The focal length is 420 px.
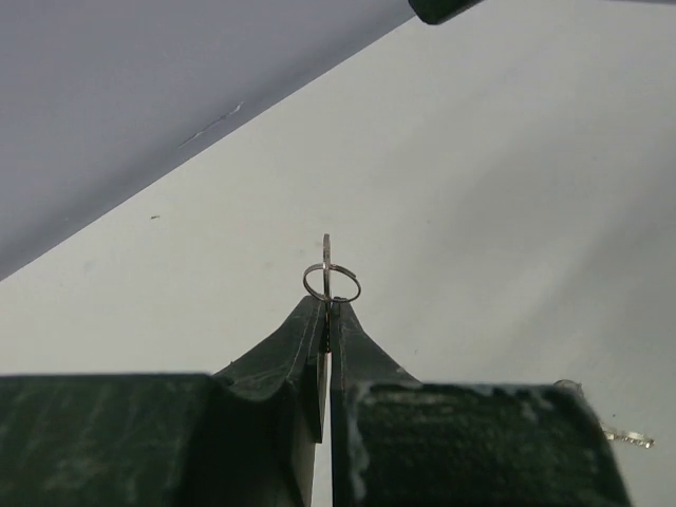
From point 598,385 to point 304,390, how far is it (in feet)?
0.705

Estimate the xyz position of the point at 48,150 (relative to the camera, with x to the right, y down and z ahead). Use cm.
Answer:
(-34.2, -12.4, 47.4)

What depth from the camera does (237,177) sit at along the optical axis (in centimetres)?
46.1

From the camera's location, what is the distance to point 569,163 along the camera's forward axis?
1.106 ft

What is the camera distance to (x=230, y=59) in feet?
1.801

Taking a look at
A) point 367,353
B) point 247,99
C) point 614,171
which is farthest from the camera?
point 247,99

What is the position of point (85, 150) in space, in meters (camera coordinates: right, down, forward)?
(-0.313, -0.130, 0.498)

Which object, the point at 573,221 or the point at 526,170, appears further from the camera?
the point at 526,170

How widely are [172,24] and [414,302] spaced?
1.461 feet

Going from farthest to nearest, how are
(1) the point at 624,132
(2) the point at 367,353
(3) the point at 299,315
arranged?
1. (1) the point at 624,132
2. (3) the point at 299,315
3. (2) the point at 367,353

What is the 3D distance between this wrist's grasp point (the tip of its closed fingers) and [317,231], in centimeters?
22.3

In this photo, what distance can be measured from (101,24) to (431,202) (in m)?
0.409

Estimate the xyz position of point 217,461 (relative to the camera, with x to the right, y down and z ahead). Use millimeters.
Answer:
(-12, 19, 38)

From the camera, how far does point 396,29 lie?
1.991 ft

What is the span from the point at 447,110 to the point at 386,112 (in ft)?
0.226

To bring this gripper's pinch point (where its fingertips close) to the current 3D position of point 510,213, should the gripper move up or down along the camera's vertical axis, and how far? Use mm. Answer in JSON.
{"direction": "up", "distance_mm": 50}

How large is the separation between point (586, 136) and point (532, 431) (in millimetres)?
393

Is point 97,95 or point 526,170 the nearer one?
point 526,170

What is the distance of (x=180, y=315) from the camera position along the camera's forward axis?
349 millimetres

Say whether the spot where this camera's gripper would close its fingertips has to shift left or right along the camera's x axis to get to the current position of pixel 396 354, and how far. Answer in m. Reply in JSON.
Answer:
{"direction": "right", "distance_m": 0.040}

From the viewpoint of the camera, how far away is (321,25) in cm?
60.3

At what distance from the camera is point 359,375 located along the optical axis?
0.078 m

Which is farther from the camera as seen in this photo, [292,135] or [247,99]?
[247,99]

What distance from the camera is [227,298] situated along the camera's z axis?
0.346 m

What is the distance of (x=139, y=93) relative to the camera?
0.504 meters

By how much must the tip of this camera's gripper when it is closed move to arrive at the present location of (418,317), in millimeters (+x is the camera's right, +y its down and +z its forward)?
(57, 25, 135)

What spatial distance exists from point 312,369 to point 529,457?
6.3cm
